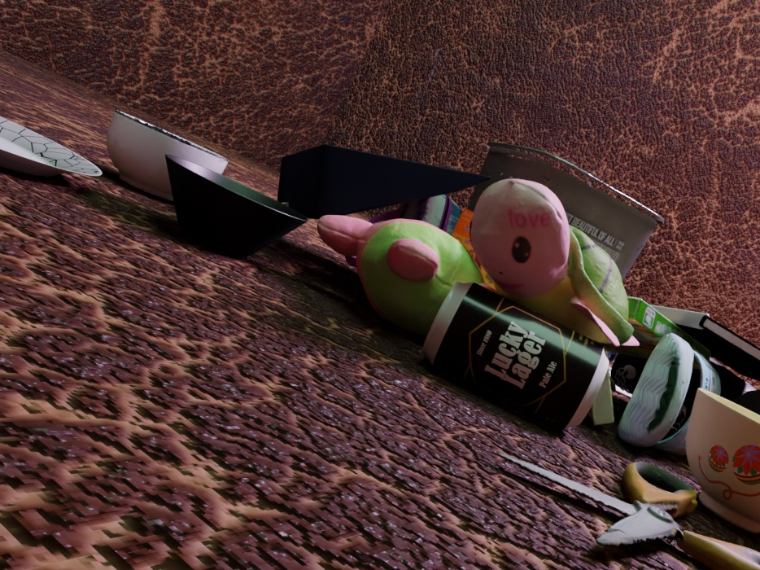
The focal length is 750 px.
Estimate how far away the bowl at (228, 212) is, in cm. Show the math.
Endpoints: (165, 155), (305, 222)
Actual size ≈ 13.0 cm
Size in the image = √((305 − 165)² + (222 − 155)²) = 155 px
Distance from the camera = focal length × actual size ÷ size in the image = 750 × 13.0 ÷ 155 = 62.9 cm
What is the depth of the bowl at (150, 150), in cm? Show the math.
Endpoints: (110, 125), (221, 174)
Actual size ≈ 12.2 cm
Size in the image = √((221 − 110)² + (174 − 125)²) = 121 px
Distance from the camera = focal length × actual size ÷ size in the image = 750 × 12.2 ÷ 121 = 75.6 cm
